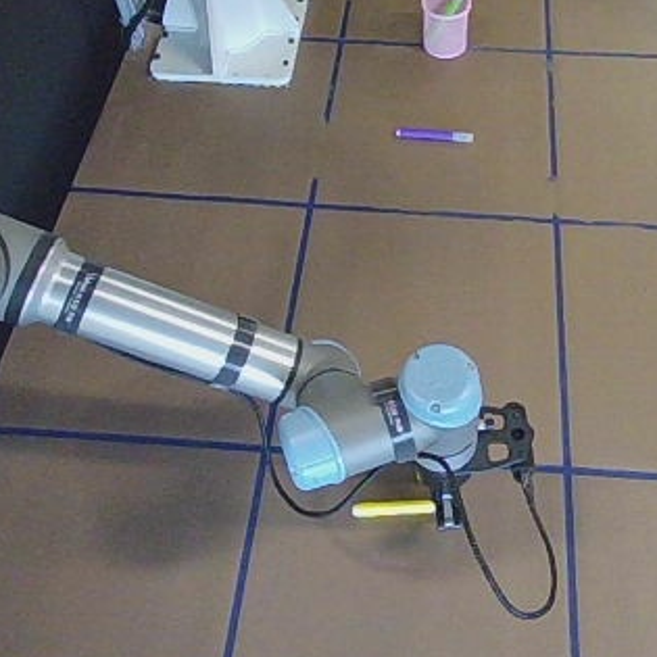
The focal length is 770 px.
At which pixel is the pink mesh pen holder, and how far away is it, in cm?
(447, 38), 143.9 cm
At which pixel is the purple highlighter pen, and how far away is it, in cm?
(455, 136), 133.8 cm
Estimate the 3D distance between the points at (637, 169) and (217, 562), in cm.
87.8
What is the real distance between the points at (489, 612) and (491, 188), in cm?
63.7
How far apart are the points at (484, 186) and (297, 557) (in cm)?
63.8
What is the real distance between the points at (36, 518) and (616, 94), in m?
1.129
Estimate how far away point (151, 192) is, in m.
1.268
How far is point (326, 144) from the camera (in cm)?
133.2
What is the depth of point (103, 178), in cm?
128.2
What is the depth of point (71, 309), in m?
0.744
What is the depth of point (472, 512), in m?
0.977
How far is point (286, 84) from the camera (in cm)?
140.9
